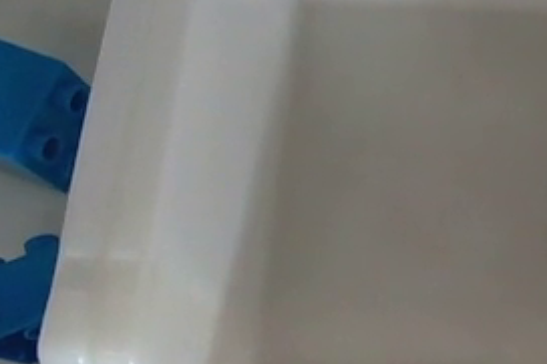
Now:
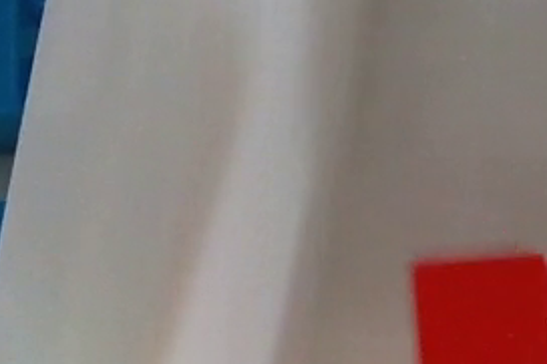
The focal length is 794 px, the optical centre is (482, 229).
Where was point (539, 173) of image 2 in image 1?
[420, 138]
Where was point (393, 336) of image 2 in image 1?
[324, 251]
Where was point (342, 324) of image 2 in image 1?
[289, 246]
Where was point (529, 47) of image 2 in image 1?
[409, 60]
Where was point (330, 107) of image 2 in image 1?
[276, 97]
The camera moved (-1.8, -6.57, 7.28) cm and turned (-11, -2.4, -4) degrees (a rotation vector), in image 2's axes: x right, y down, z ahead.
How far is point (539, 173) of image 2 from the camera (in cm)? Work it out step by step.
In image 1: (420, 138)
Lens distortion: small
Corrected for the turn = (420, 138) rotated by (11, 2.4, 4) degrees = (464, -25)
Shift in y = -25 - 173 = -198 px
Pixels from centre = -25 - 229 = -254 px
Depth = (focal length * move down - pixels from centre * move ahead) / shift = (794 * (-6.57) - (-254) * 7.28) / (-198) = (-5216.58 - (-1849.12)) / (-198) = -3367.46 / (-198) = 17.0 cm
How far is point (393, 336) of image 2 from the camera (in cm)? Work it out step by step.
In image 1: (324, 251)
Lens distortion: small
Corrected for the turn = (324, 251) rotated by (11, 2.4, 4) degrees = (361, 88)
Shift in y = 88 - 336 = -248 px
Pixels from centre = 88 - 229 = -141 px
Depth = (focal length * move down - pixels from centre * move ahead) / shift = (794 * (-6.57) - (-141) * 7.28) / (-248) = (-5216.58 - (-1026.48)) / (-248) = -4190.1 / (-248) = 16.9 cm
